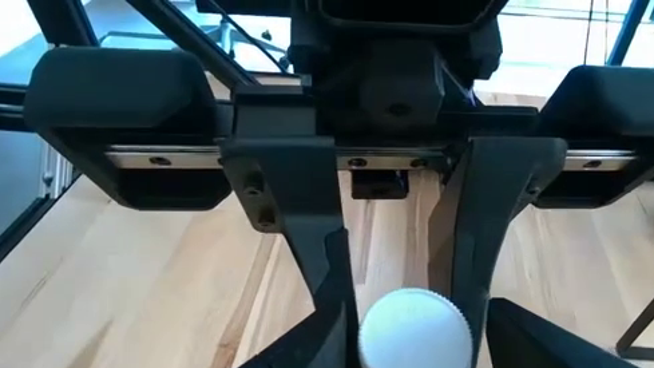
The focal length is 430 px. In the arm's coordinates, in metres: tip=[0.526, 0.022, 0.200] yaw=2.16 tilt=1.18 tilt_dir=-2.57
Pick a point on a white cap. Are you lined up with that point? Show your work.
White cap: pixel (415, 329)
Spot straight below the gripper: (425, 314)
Gap right in the image ≈ -0.004 m
Gap up in the image ≈ -0.009 m
Image right, in the arm's axes = (cos(yaw), sin(yaw)) = (cos(2.16), sin(2.16)) = (-0.556, 0.831)
Image up, in the arm's axes = (-sin(yaw), cos(yaw)) = (-0.831, -0.556)
Move = gap right * image right + gap up * image up = -0.004 * (-0.556, 0.831) + (-0.009) * (-0.831, -0.556) = (0.010, 0.002) m
Target = tip + move = (0.526, 0.022) + (0.010, 0.002) = (0.536, 0.024) m
Length of the move = sqrt(0.010^2 + 0.002^2) = 0.010 m
Lined up (within 0.02 m)? 0.010 < 0.02, so yes
